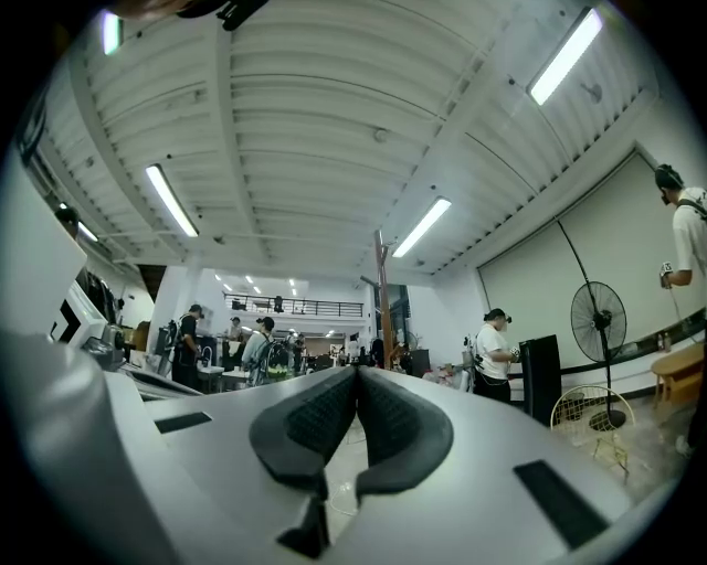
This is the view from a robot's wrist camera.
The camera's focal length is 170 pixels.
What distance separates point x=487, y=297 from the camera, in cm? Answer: Depth: 301.1 cm.
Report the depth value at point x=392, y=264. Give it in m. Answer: I'd say 3.877 m.
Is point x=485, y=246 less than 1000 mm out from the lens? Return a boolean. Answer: False
